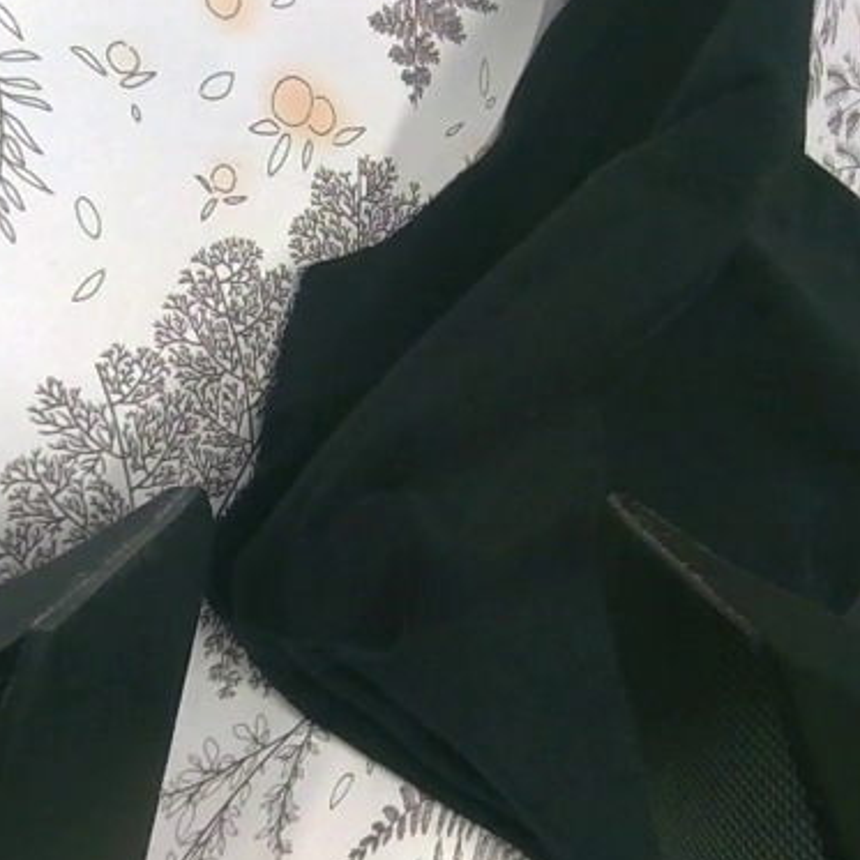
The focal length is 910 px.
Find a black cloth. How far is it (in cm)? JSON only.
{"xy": [644, 303], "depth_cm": 17.4}
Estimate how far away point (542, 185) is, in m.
0.232
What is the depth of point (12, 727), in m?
0.078
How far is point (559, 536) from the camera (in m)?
0.229
